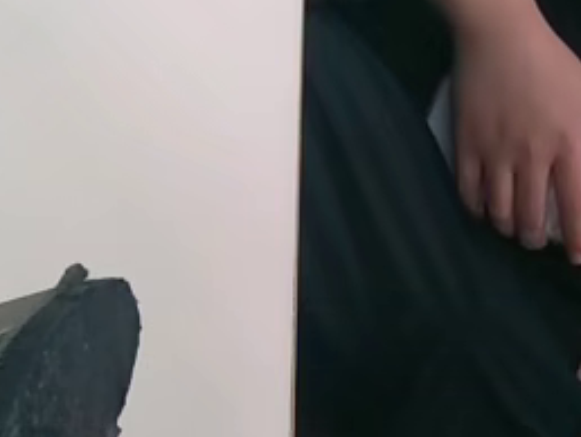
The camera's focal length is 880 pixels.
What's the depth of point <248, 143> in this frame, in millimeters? Looks like 242 millimeters.
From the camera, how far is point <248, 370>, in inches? About 8.1 inches.
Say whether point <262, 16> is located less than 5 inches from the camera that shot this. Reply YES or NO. NO
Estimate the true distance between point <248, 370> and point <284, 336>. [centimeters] They're about 1.5 centimeters apart.
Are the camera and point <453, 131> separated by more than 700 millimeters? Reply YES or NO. NO
